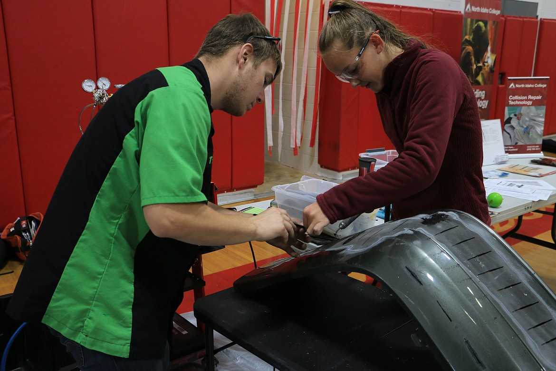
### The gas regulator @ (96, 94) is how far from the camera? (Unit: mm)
2756

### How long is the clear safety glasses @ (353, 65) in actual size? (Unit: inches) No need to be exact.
7

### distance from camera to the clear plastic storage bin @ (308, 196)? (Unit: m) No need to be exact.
2.26

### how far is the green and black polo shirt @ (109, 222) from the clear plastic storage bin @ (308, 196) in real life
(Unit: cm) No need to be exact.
81

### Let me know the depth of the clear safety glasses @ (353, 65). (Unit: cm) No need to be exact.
202

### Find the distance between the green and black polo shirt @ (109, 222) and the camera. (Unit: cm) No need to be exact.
161

